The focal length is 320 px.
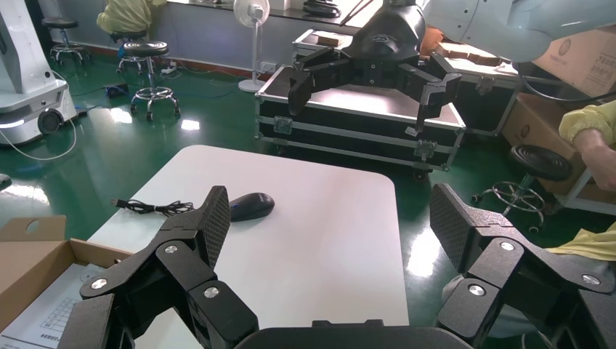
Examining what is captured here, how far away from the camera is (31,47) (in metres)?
1.931

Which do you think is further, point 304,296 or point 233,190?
point 233,190

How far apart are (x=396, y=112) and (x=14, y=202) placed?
2.109 meters

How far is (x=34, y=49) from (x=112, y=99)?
0.738 m

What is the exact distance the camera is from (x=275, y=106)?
1880 mm

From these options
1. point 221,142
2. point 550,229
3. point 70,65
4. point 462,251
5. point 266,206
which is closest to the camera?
point 462,251

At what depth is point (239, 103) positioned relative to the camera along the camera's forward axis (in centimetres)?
279.9

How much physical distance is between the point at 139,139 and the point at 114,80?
128.9cm

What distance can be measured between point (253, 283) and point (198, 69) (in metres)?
3.377

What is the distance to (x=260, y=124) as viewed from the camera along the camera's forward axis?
196.7 cm

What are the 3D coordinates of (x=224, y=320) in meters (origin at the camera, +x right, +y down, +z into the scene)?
(-0.021, 0.036, 0.079)

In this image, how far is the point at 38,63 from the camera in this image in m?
1.981

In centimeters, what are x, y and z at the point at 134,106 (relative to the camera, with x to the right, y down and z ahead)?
(-139.1, -57.2, 250.0)

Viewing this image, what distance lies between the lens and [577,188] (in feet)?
5.979

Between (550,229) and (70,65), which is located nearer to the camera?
(550,229)

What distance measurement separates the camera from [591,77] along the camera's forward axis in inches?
68.05

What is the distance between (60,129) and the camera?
2220 mm

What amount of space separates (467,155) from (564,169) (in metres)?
0.909

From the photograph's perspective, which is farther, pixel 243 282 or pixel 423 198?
pixel 423 198

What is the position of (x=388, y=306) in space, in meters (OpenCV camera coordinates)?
(0.132, 0.211, 0.519)

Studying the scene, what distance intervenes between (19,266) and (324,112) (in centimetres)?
158.8

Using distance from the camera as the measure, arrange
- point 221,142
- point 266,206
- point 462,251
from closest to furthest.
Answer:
point 462,251 < point 266,206 < point 221,142

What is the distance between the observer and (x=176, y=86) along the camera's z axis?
299.8 cm
